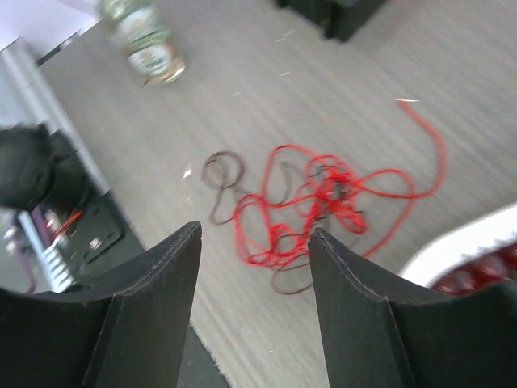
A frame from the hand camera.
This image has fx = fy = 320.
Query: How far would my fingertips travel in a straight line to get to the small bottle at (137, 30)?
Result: 32.9cm
